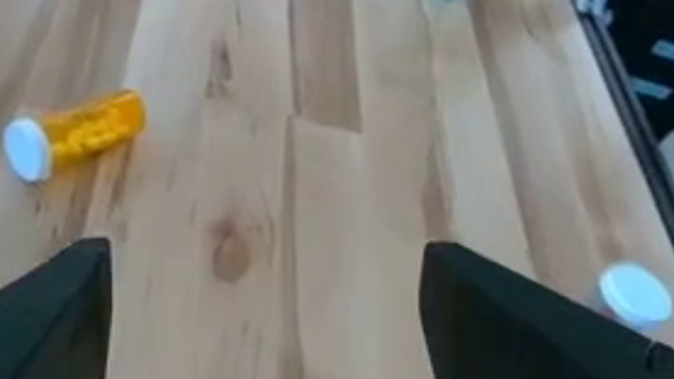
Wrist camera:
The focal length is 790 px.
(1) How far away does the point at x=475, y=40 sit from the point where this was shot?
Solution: About 54.8cm
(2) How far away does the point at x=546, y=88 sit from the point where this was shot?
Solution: About 54.0cm
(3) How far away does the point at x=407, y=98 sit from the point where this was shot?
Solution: About 47.5cm
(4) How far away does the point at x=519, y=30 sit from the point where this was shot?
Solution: About 57.6cm
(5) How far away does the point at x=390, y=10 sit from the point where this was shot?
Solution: About 53.2cm
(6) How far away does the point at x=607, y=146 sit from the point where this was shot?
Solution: About 52.0cm
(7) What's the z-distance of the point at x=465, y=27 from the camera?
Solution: About 55.3cm
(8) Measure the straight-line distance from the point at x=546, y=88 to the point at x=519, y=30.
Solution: About 6.0cm
